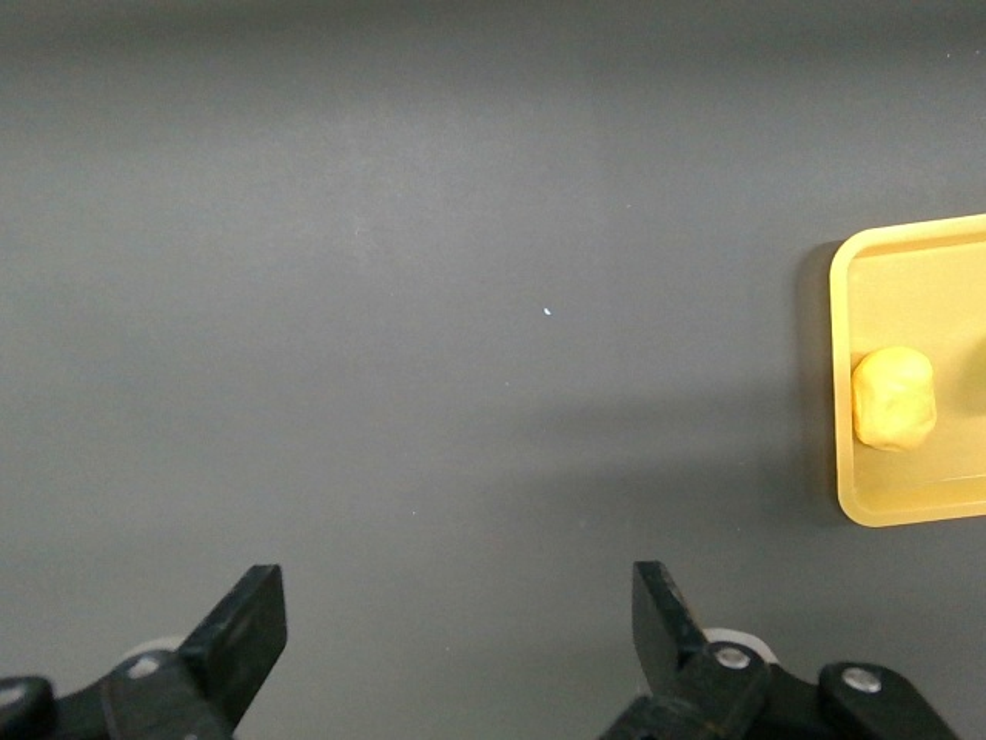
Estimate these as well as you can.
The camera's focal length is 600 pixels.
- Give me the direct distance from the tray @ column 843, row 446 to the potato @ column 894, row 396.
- 59 millimeters.
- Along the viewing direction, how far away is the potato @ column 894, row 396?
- 493 millimeters.
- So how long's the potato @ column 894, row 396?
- 87 millimeters.
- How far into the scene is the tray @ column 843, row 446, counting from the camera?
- 523 millimeters.
